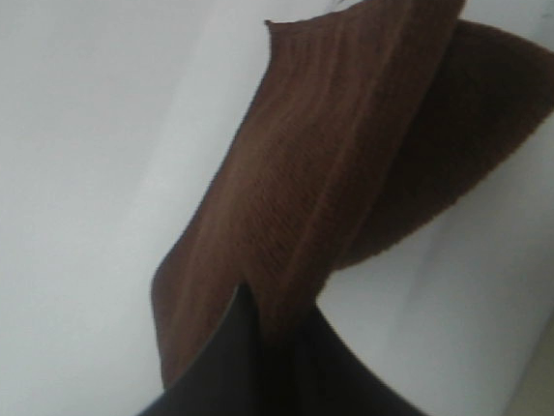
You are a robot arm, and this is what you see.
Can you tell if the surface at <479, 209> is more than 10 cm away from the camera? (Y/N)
Y
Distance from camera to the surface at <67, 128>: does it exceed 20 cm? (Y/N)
Y
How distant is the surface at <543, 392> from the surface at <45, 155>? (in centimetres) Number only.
36.0
